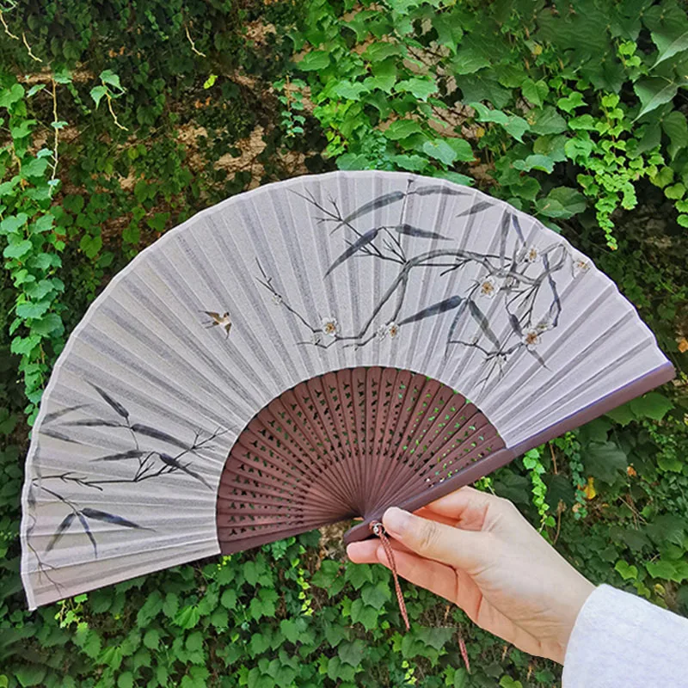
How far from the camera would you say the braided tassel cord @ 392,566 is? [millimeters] ~555 millimeters.
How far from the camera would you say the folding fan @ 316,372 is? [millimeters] ~561 millimeters.
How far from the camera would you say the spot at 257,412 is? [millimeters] ~559 millimeters.
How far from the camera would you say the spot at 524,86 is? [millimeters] ~700 millimeters.
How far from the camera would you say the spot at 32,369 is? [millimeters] ~680 millimeters.
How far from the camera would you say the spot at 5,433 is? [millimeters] ~727 millimeters.
